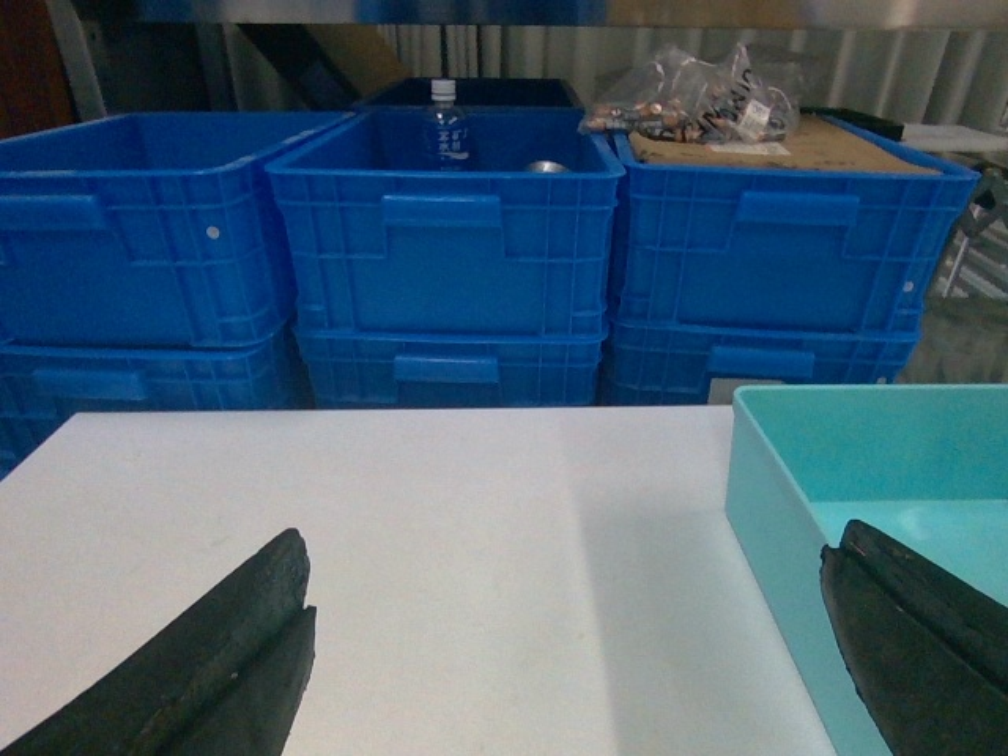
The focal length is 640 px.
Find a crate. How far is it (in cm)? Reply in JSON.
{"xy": [495, 248], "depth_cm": 57.8}
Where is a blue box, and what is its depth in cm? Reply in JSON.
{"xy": [726, 248], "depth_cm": 61.1}
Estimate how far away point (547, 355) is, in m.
0.633
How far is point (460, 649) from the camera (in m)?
0.373
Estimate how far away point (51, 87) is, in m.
0.867
